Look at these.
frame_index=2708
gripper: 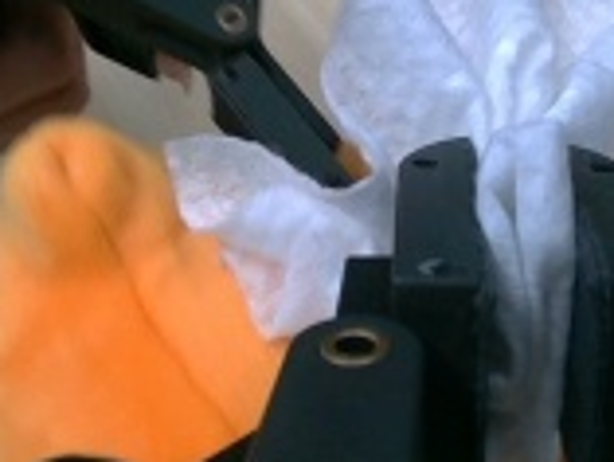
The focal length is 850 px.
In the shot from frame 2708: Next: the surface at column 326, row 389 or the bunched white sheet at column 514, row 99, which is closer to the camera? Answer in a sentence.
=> The surface at column 326, row 389 is nearer the lens.
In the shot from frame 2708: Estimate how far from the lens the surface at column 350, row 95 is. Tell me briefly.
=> 123 mm or so.
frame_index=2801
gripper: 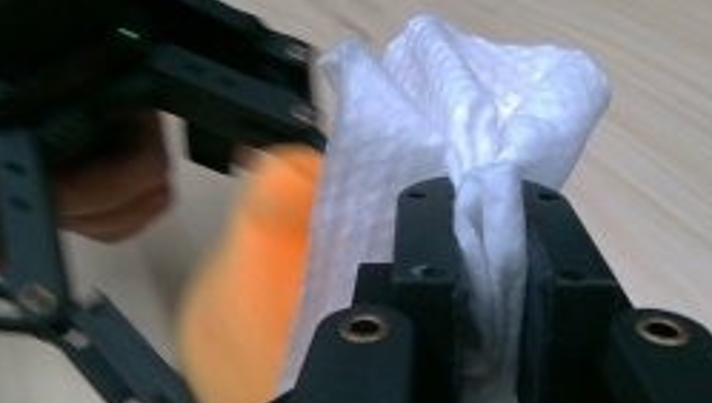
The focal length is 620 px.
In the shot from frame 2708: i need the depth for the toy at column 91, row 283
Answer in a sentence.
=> It's about 133 mm away.
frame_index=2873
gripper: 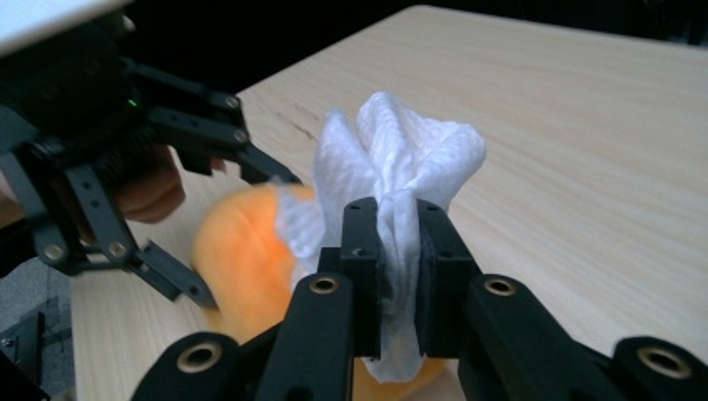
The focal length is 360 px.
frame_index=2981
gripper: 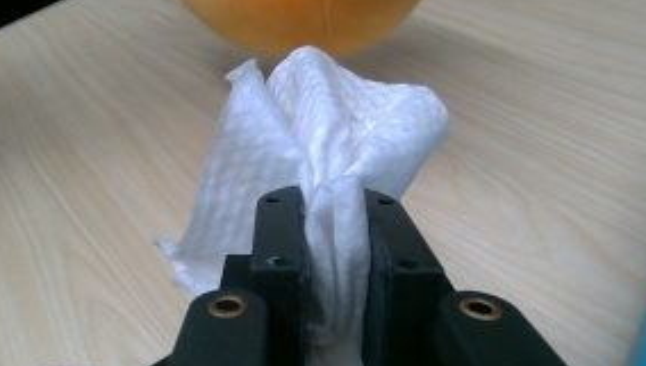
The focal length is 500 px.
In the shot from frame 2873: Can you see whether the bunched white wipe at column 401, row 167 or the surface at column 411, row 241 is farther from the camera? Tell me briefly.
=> Looks like the bunched white wipe at column 401, row 167.
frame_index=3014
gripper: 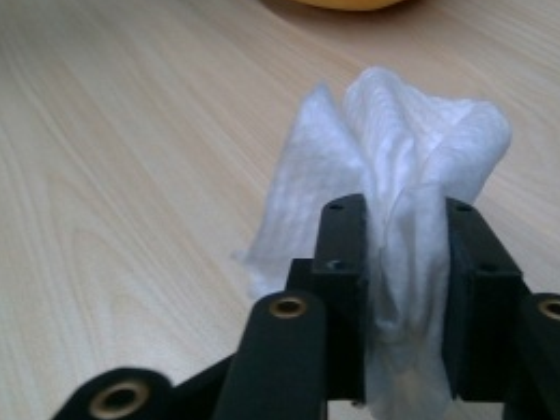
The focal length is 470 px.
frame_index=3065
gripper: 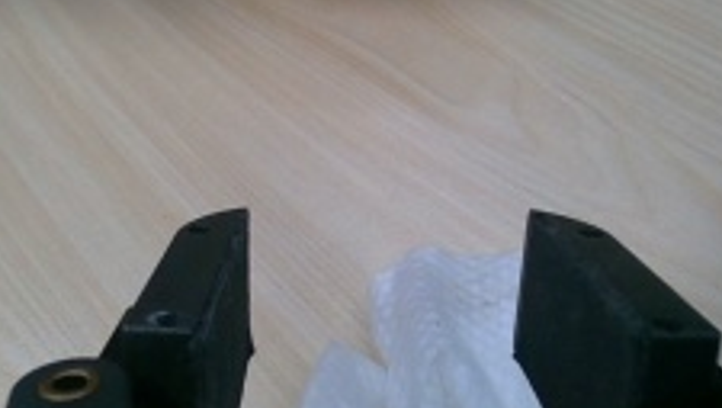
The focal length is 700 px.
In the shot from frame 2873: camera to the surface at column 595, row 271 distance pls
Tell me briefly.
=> Estimated at 220 mm.
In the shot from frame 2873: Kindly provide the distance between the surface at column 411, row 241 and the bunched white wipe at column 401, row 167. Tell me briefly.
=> Approximately 30 mm.
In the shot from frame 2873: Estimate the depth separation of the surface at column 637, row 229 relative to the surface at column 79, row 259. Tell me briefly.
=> Estimated 84 mm.
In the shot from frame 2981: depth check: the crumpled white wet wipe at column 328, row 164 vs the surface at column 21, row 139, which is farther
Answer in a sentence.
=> The surface at column 21, row 139 is the farther one.
